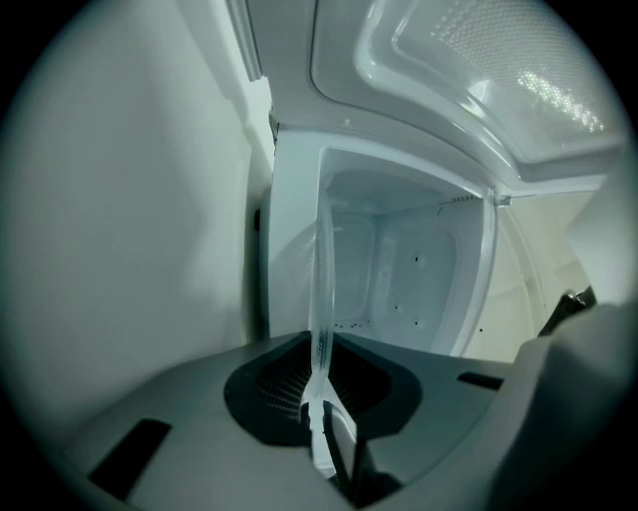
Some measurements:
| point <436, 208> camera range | 17.4 cm |
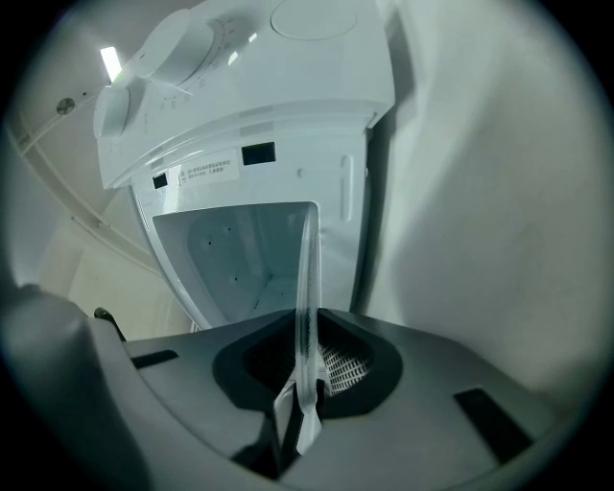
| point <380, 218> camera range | 10.6 cm |
